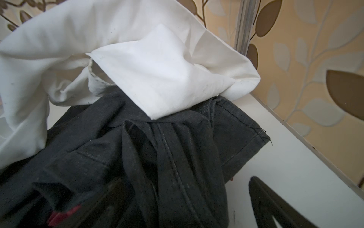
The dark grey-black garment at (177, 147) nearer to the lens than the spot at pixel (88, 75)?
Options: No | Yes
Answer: Yes
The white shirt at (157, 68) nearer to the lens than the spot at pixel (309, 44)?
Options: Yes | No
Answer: Yes
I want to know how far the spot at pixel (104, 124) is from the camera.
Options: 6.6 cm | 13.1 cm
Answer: 13.1 cm
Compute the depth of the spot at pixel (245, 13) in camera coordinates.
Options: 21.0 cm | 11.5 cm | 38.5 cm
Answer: 38.5 cm
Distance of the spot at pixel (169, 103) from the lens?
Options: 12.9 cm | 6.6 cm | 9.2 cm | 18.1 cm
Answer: 12.9 cm
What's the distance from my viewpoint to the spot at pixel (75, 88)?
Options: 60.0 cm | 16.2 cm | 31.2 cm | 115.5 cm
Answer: 16.2 cm
